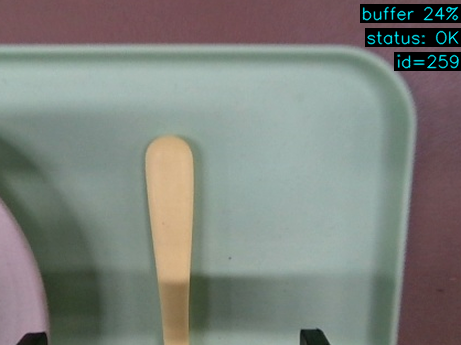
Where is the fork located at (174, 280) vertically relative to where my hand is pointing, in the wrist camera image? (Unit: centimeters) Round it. Around 1 centimetre up, I think.
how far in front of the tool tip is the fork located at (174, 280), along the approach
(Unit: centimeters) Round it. Still 4 centimetres.
